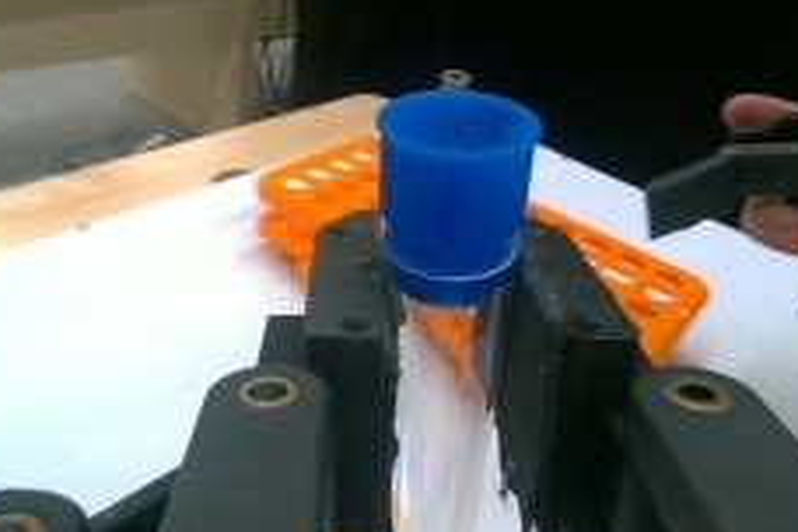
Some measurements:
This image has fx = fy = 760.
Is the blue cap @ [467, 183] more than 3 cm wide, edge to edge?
No
